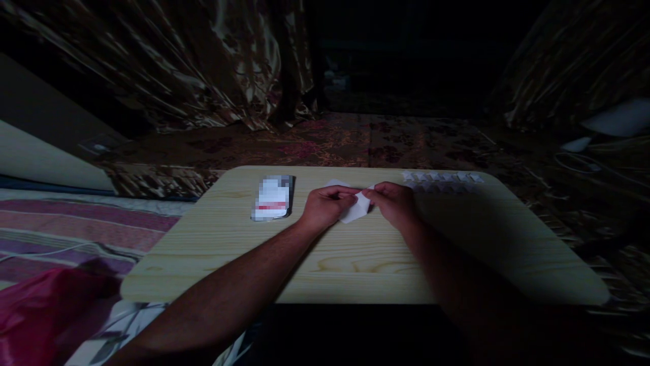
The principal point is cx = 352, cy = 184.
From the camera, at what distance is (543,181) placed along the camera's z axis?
78.4 centimetres

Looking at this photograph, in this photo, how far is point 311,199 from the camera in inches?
11.00

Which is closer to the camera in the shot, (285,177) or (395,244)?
(395,244)

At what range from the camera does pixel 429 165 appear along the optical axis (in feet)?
2.669

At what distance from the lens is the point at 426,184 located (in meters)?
0.440

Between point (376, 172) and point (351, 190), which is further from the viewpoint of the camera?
point (376, 172)

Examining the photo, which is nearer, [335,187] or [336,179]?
[335,187]

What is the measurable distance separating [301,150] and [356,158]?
0.305m

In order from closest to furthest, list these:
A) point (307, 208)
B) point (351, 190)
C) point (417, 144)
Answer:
point (307, 208) < point (351, 190) < point (417, 144)

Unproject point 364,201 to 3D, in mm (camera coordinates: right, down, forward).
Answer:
(24, 44, 311)

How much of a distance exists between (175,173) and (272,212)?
81.3 cm

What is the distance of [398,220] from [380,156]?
0.657 meters

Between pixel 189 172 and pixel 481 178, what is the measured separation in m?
1.172

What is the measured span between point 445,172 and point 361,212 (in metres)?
0.336

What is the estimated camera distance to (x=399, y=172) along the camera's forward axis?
475 millimetres

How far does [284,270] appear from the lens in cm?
24.3

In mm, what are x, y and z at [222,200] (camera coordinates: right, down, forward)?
(-312, 53, 387)

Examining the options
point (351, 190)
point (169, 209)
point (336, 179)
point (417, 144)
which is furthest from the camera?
point (417, 144)

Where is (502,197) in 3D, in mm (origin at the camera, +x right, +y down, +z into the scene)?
(395, 46, 421)

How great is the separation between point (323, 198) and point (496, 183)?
1.684 feet

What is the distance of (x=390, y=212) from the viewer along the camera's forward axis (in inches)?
10.56

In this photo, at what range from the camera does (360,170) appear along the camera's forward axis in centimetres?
48.4

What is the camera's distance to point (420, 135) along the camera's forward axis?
1.062 m
